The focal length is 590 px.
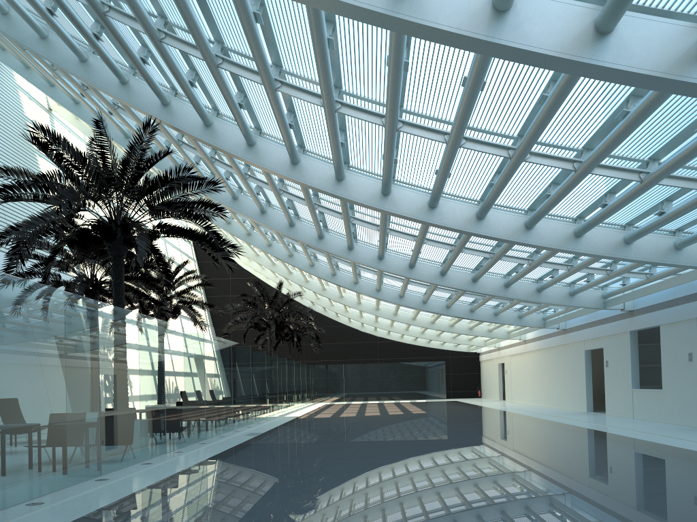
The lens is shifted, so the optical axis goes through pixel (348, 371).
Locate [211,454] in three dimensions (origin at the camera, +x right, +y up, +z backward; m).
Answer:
(-2.71, -1.65, -11.74)

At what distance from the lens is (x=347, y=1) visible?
18.2 feet

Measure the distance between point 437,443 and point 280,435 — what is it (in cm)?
489

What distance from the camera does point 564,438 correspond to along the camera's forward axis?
1305 centimetres

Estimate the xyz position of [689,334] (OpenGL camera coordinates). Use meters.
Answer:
(8.30, 0.89, -14.45)

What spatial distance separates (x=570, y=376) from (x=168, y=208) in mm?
17348

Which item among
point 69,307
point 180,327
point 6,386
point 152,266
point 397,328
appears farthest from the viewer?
point 397,328

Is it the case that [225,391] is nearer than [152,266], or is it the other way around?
[225,391]

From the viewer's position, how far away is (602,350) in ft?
101

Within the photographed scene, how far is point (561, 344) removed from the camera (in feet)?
78.7

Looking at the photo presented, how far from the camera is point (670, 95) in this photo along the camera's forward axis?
20.4 ft

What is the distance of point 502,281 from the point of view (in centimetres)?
1759

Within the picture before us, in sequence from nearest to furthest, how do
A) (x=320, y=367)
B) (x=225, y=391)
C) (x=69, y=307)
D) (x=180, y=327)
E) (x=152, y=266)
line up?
(x=69, y=307)
(x=180, y=327)
(x=225, y=391)
(x=152, y=266)
(x=320, y=367)

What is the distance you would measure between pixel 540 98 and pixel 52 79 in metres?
15.2

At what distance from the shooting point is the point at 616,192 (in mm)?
9995

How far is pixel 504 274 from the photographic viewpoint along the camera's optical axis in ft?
57.9

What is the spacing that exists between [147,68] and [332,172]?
3.78m

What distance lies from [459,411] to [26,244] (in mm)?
18195

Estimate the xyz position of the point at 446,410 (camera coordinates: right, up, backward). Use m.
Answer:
(4.36, -1.76, -26.33)

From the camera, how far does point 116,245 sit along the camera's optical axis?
12304 millimetres

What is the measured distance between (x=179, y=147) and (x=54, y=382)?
31.3 ft

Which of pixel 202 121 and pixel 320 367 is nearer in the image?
pixel 202 121

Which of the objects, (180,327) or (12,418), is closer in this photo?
(12,418)
